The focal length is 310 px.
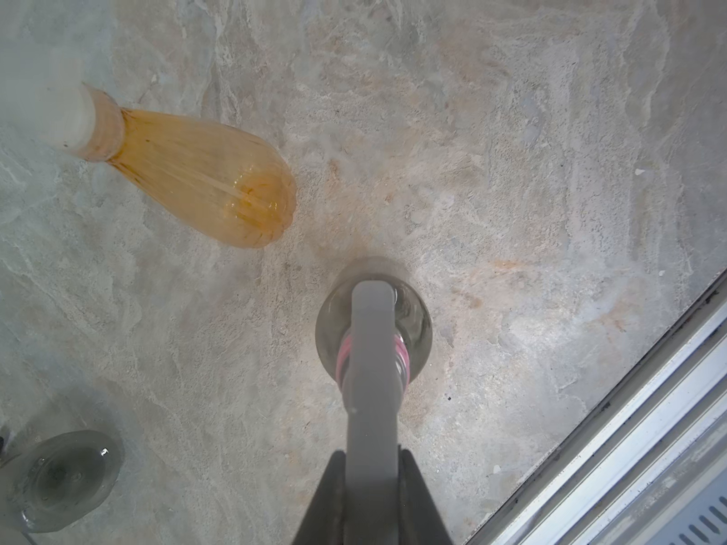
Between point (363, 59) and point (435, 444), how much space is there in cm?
34.7

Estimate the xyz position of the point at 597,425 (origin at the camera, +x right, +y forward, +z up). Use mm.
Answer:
(209, 261, -129)

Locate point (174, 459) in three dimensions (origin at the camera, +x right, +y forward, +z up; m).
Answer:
(-0.204, 0.328, -0.191)

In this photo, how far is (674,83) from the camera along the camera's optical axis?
0.251 metres

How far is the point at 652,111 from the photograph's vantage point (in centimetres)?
25.4

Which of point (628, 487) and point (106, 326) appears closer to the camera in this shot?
point (628, 487)

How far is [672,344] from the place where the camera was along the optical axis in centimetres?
25.2

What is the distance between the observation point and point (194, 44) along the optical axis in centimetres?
31.8

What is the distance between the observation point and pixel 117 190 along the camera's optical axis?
0.334 m

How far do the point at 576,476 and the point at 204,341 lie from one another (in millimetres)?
378

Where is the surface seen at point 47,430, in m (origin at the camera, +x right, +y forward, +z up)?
(-0.363, 0.351, -0.170)

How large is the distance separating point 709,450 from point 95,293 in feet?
1.988

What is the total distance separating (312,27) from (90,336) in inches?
15.04

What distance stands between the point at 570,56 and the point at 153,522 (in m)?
0.599

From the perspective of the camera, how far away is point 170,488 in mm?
329

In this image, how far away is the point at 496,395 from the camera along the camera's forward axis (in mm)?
276

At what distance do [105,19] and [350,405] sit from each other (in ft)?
1.503

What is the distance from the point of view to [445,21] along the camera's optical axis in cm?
27.9

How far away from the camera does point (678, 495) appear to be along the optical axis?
0.813 feet

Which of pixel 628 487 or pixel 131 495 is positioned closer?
pixel 628 487
